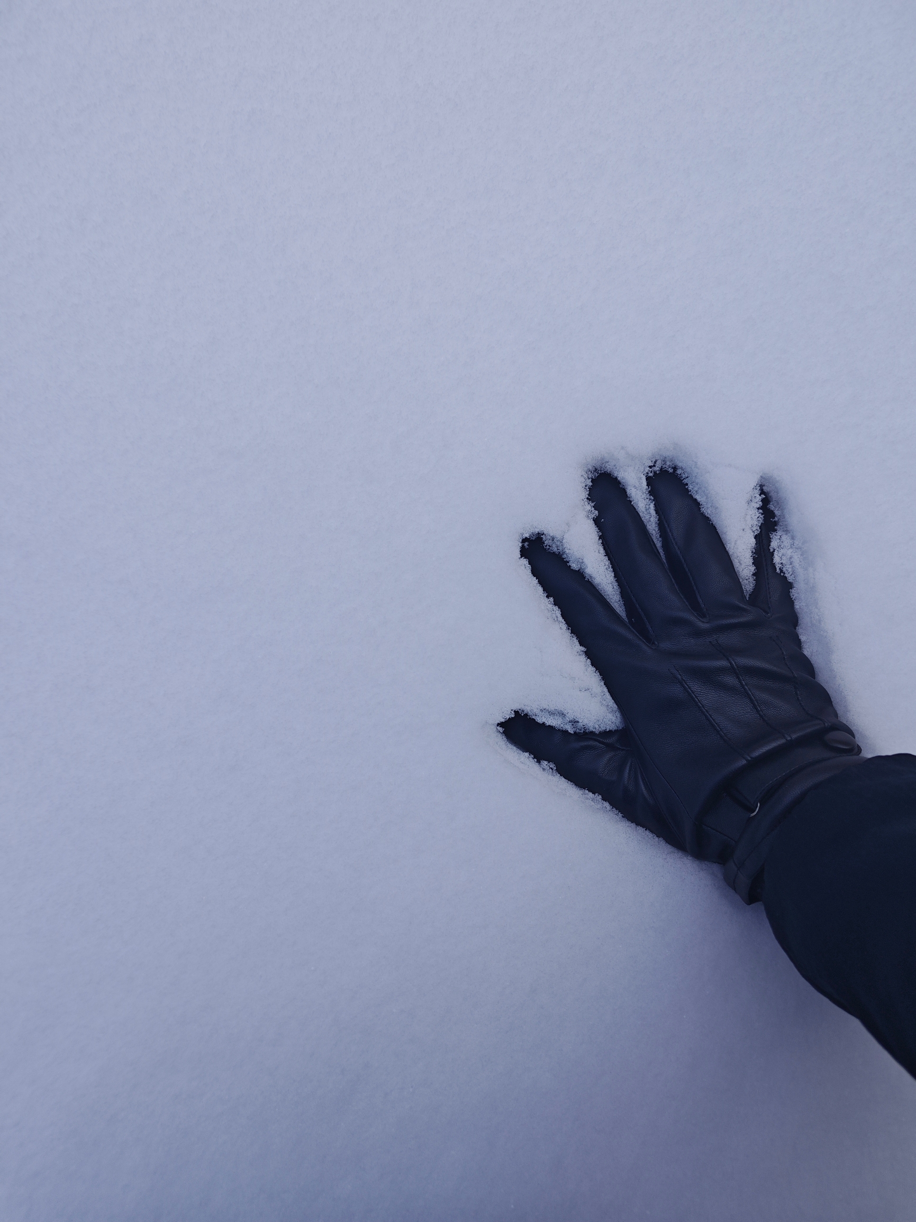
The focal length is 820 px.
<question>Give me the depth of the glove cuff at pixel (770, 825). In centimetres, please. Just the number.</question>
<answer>40.7</answer>
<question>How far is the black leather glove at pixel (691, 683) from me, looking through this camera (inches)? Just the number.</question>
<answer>17.5</answer>
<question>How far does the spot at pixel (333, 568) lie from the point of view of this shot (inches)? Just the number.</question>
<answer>18.4</answer>
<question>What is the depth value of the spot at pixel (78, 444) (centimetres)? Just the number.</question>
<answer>45.7</answer>
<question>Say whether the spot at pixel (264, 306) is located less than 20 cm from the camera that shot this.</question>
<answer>No</answer>
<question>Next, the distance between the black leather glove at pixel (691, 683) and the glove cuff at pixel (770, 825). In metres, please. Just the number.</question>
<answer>0.081</answer>
